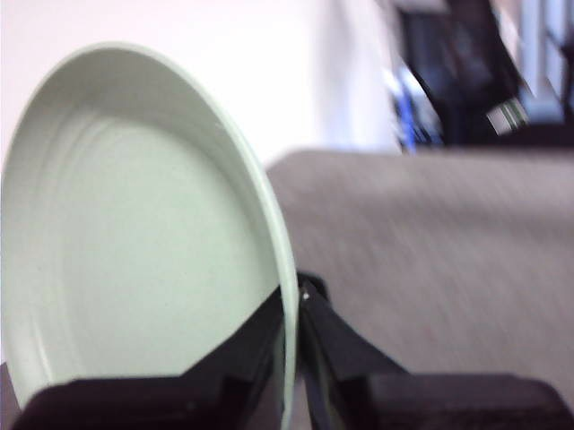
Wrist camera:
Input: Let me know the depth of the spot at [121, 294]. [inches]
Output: Estimated at 7.5 in.
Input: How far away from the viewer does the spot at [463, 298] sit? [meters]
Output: It's 0.513 m away.
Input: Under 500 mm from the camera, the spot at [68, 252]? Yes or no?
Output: Yes.
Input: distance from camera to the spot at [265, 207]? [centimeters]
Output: The depth is 11.5 cm.
